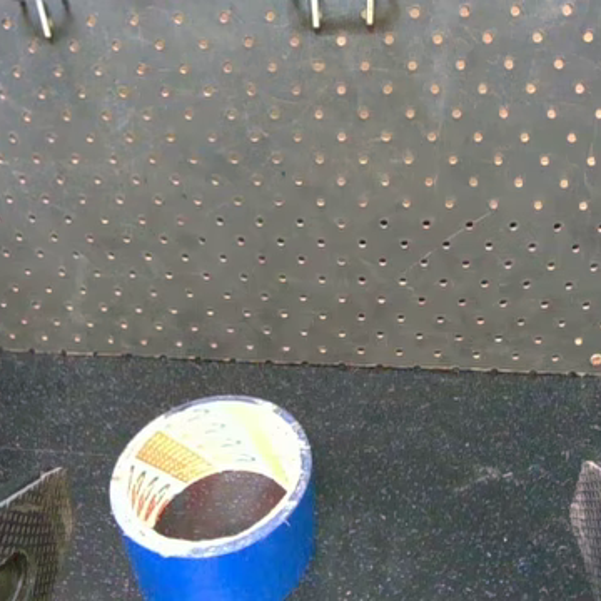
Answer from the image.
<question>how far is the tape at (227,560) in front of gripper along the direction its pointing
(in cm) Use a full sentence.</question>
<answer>To be level with the tape at (227,560), the gripper must still advance 6.0cm.</answer>
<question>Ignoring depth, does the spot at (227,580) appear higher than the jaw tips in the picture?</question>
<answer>No.</answer>
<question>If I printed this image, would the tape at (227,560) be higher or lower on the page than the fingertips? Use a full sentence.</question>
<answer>The tape at (227,560) is lower in the image.</answer>
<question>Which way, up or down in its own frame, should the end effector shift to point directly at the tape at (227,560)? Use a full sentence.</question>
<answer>To aim directly at the tape at (227,560), the end effector must shift, in its own frame, down.</answer>
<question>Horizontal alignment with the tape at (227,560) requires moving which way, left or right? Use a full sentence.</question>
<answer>Horizontally, the tape at (227,560) is offset from the gripper to the left.</answer>
